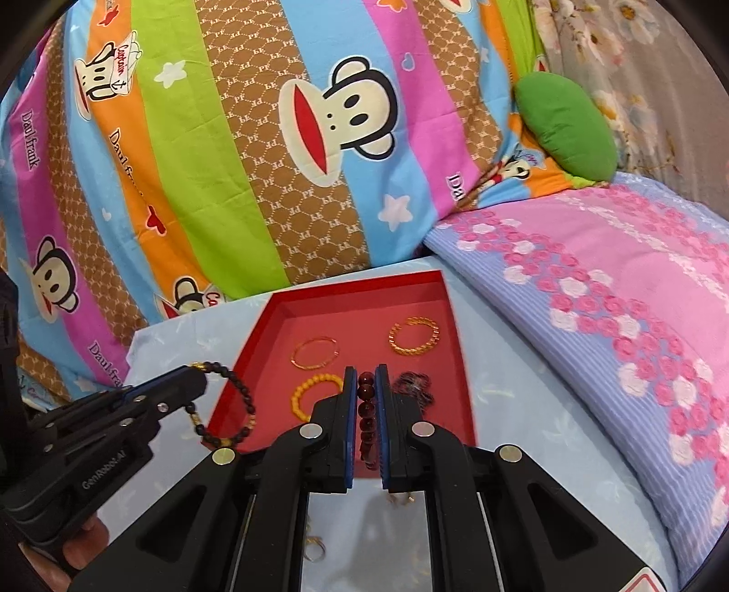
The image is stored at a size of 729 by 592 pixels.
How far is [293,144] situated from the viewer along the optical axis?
0.361 meters

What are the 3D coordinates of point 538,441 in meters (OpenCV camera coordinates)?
(0.151, 0.119, 0.193)

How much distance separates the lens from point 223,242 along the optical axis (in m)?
0.412

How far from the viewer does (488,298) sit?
0.332 m

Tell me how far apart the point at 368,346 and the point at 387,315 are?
56mm

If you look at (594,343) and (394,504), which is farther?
(594,343)

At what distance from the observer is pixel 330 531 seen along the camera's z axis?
6.93 inches

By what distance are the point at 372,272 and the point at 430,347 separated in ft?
0.636

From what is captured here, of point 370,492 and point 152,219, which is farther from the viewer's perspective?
point 152,219

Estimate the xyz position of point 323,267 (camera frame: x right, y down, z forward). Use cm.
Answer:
(-6.9, -6.3, 45.3)

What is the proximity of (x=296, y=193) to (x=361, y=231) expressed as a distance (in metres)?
0.117

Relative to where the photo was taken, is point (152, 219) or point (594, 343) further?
point (152, 219)

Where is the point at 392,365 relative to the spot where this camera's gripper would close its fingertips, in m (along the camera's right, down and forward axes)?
(0.029, 0.030, 0.178)

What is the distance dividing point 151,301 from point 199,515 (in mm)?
592

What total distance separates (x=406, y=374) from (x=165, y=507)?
0.264 m

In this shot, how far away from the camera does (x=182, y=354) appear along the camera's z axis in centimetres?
41.1

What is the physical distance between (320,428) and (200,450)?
0.292m

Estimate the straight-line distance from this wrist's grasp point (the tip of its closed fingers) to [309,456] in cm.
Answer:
6.4

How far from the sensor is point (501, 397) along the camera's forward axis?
0.241 meters

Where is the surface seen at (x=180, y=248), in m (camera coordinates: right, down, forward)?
(-0.328, -0.101, 0.412)

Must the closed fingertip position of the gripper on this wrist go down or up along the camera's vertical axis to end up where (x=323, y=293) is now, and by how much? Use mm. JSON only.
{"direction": "up", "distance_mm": 54}

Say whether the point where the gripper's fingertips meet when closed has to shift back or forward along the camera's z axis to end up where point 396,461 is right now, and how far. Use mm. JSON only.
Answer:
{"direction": "back", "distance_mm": 65}

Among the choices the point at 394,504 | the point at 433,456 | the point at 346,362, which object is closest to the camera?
the point at 433,456

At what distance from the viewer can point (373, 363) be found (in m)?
0.318

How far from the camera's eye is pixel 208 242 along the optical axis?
1.336 ft

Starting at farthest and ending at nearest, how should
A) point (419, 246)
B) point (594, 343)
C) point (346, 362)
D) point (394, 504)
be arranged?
point (419, 246), point (346, 362), point (594, 343), point (394, 504)

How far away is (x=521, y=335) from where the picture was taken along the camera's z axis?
292 millimetres
